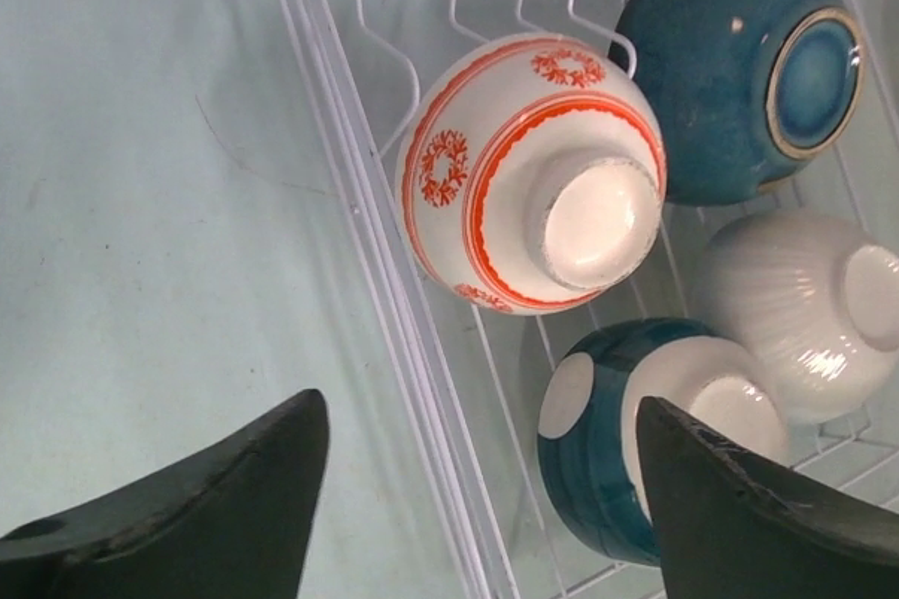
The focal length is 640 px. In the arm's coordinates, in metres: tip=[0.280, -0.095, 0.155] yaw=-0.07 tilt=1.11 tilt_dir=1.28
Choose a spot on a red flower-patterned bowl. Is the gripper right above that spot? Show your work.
Red flower-patterned bowl: at (531, 157)
Spot straight below the gripper: (348, 430)
Gap right in the picture ≈ 0.038 m
Gap up in the picture ≈ 0.089 m
Picture right, in the arm's axes = (cos(yaw), sin(yaw)) = (cos(-0.07), sin(-0.07)) = (0.998, -0.070)
Picture up, in the arm's axes = (-sin(yaw), cos(yaw)) = (0.070, 0.998)
Move = gap right * picture right + gap up * picture up = 0.038 * (0.998, -0.070) + 0.089 * (0.070, 0.998) = (0.044, 0.086) m
Target = tip + move = (0.280, -0.095) + (0.044, 0.086) = (0.324, -0.009) m
Distance to move = sqrt(0.044^2 + 0.086^2) = 0.097 m
Lined up (within 0.02 m)? 0.097 >= 0.02, so no
